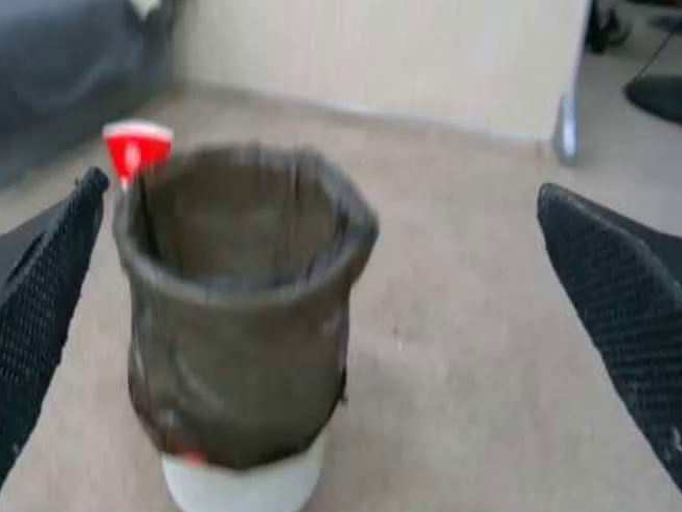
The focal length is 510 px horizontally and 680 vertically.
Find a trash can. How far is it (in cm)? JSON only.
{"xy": [247, 241], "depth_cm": 65.8}
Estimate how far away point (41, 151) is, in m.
1.184
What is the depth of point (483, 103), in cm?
147.6
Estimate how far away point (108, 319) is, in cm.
80.9
